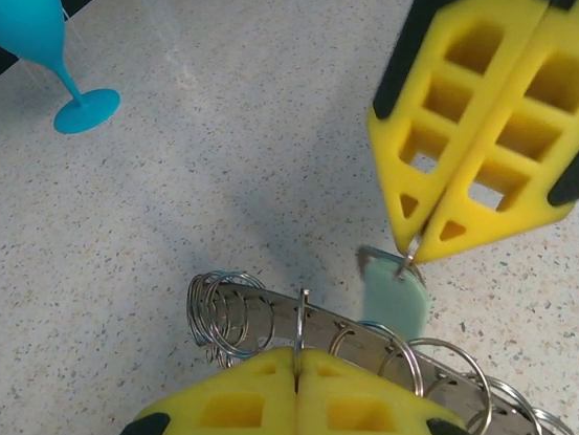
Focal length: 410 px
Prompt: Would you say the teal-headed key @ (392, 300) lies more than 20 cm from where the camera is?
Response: Nope

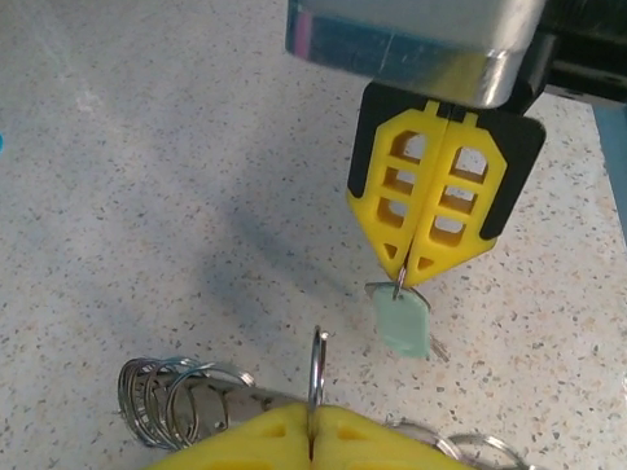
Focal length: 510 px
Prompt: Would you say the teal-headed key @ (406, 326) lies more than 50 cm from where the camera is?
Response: Nope

